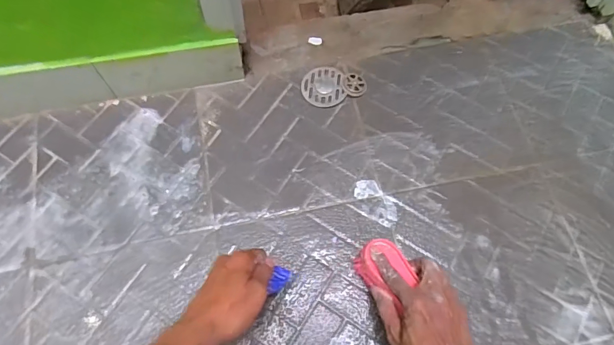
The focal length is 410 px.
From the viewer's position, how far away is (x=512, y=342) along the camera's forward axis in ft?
1.733

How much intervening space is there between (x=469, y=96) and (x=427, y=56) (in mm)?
99

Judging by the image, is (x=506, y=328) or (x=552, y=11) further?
(x=552, y=11)

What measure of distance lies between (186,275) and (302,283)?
0.158 m

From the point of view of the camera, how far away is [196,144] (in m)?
0.626

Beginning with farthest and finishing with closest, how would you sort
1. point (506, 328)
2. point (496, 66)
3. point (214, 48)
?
point (496, 66) > point (214, 48) > point (506, 328)

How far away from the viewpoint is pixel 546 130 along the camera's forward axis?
64.9 centimetres

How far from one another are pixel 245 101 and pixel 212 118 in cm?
6.0

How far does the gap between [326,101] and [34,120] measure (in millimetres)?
456

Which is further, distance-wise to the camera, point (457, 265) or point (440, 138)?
point (440, 138)

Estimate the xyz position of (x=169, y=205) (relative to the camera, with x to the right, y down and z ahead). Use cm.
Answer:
(-19.7, 4.7, 59.0)

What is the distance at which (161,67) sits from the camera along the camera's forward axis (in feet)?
1.994

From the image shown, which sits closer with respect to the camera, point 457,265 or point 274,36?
point 457,265

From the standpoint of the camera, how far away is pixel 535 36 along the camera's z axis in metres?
0.703

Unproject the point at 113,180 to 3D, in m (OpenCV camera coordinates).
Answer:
(-0.283, 0.011, 0.600)

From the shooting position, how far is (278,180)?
60.7cm

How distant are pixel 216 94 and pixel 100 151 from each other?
19.5 cm

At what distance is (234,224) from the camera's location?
58.2cm

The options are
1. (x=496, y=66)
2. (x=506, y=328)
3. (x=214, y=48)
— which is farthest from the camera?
(x=496, y=66)

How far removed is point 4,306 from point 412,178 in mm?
583

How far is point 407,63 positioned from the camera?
68.8cm

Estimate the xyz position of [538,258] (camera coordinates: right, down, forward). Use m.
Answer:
(0.321, 0.120, 0.569)

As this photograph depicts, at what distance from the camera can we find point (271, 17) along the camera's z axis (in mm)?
820
